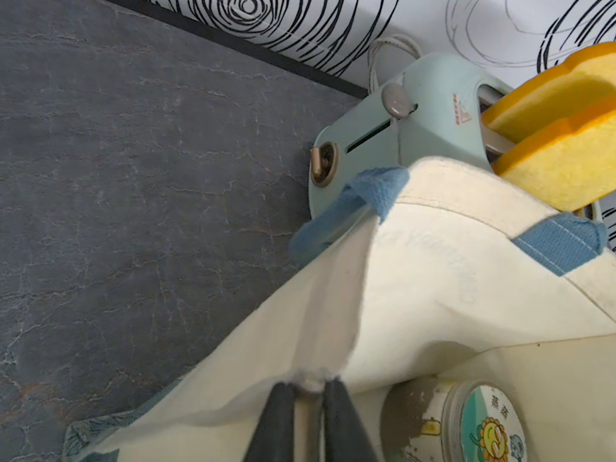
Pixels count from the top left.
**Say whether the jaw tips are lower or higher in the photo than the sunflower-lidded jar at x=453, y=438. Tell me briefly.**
In the photo, the jaw tips appear higher than the sunflower-lidded jar at x=453, y=438.

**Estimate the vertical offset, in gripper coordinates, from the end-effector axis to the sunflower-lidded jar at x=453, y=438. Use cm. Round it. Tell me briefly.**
It's 20cm down in the gripper's frame.

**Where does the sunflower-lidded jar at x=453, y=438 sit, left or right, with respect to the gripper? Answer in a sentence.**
Aligning the TCP with the sunflower-lidded jar at x=453, y=438 requires a shift to the right.

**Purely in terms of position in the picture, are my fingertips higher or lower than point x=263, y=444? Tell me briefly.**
The fingertips are higher in the picture.

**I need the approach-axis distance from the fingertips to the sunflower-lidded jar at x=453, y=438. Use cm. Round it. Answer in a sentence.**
The sunflower-lidded jar at x=453, y=438 lies ahead of the gripper tips, along the gripper axis, by 11cm.

